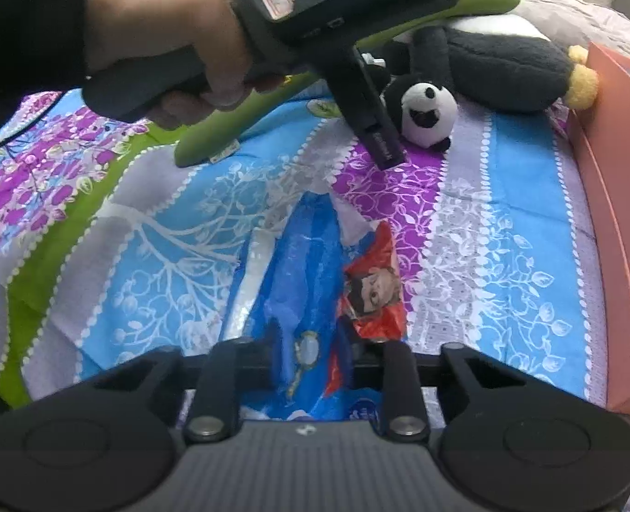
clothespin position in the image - Not in view.
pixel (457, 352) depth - 9 centimeters.
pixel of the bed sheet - (509, 217)
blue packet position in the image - (302, 282)
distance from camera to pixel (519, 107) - 28 centimeters.
